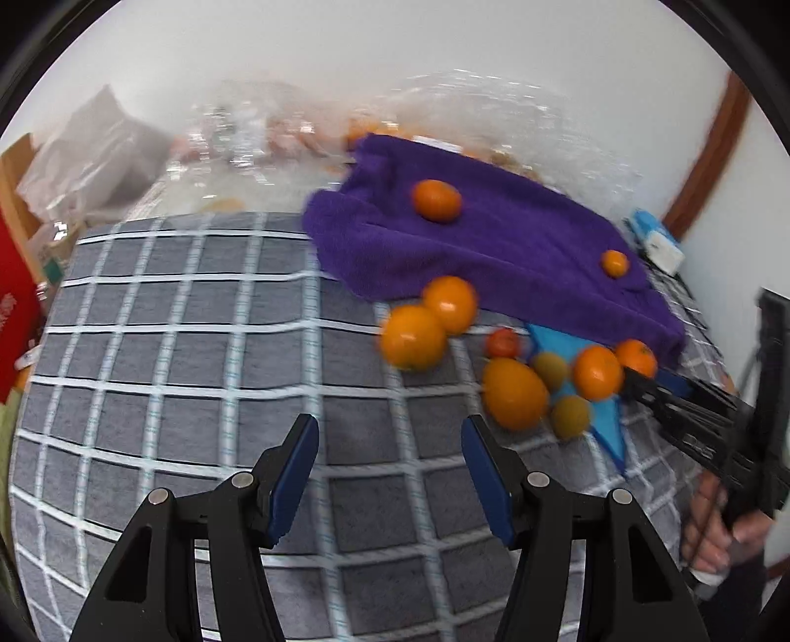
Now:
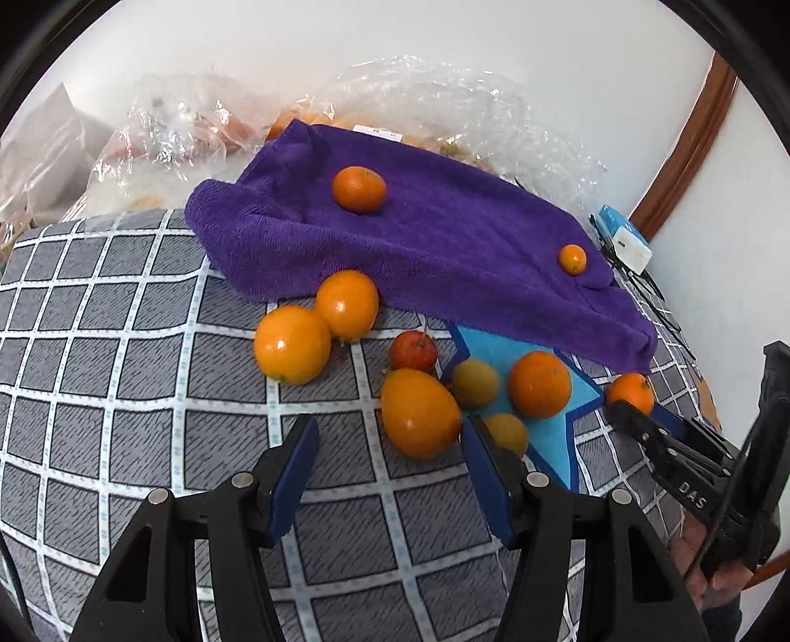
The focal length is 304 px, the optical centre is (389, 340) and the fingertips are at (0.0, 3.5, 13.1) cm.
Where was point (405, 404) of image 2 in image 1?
[505, 387]
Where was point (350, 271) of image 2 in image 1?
[451, 277]
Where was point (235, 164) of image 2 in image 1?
[313, 171]
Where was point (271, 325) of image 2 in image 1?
[400, 322]
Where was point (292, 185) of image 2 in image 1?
[382, 196]
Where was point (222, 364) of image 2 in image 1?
[346, 355]
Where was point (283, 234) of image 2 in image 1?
[399, 244]
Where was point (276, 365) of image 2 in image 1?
[406, 355]
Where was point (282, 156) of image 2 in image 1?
[370, 168]
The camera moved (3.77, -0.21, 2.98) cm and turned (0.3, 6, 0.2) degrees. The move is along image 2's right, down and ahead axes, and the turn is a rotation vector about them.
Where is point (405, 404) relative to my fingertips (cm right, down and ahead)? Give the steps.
Same point in image 1: (505, 387)
Lens distortion: too large to triangulate
Depth ≈ 11.8 cm
Right of the camera = (x − centre x) × depth ÷ focal length = (405 − 389) × 11.8 ÷ 304 = 0.6 cm
Down from the camera = (y − centre y) × depth ÷ focal length = (404 − 340) × 11.8 ÷ 304 = 2.5 cm
From the fingertips = (right, down, depth) − fingertips = (0.6, 2.5, 11.8) − (0.0, 3.5, 13.1) = (0.6, -1.0, -1.3) cm
Between the fingers? maybe
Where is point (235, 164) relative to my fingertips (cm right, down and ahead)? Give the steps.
Same point in image 1: (313, 171)
Lens distortion: too large to triangulate
Depth ≈ 20.6 cm
Right of the camera ≈ -13.3 cm
Down from the camera ≈ -15.3 cm
From the fingertips = (right, down, depth) − fingertips = (-13.3, -15.3, 20.6) − (0.0, 3.5, 13.1) = (-13.3, -18.8, 7.5) cm
Between the fingers? no
